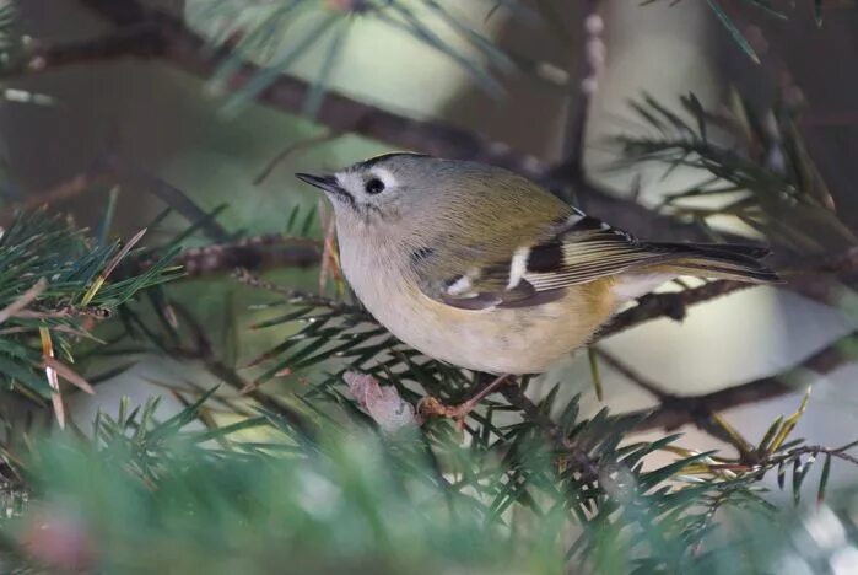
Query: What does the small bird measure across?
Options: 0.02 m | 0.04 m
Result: 0.04 m
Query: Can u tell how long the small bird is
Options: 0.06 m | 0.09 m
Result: 0.09 m
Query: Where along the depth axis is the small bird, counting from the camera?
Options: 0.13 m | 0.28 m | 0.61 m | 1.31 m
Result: 0.28 m
